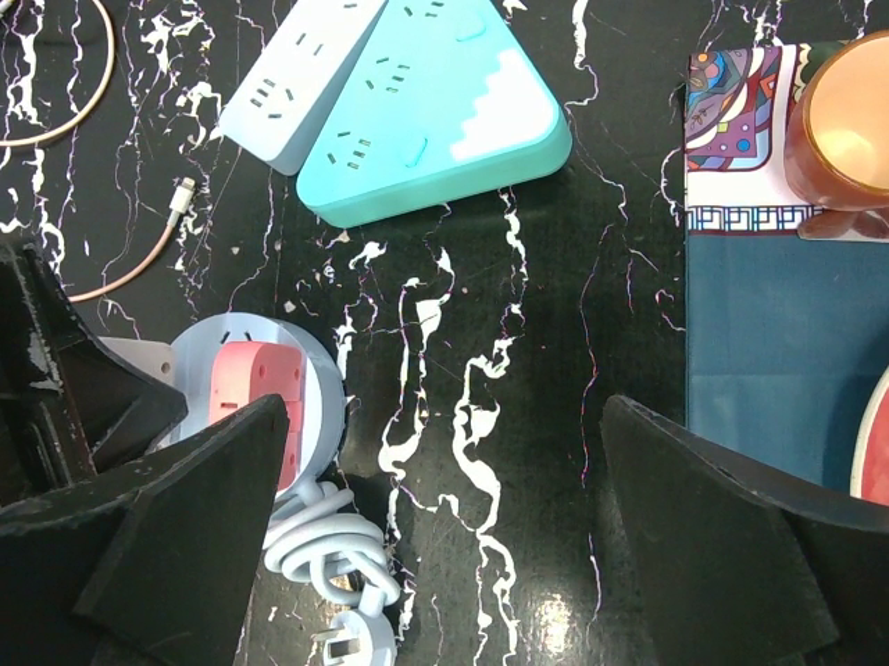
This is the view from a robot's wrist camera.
To head to the pink charger at (x=252, y=371), should the white power strip at (x=275, y=114) move down or up in the image?
Answer: down
Seen in this image, does the gripper lie left or right of the white power strip at (x=275, y=114)?
Answer: right
Hey, is the pink charger at (x=252, y=371) off to the left of your fingertips? (Y/N)
Answer: Y
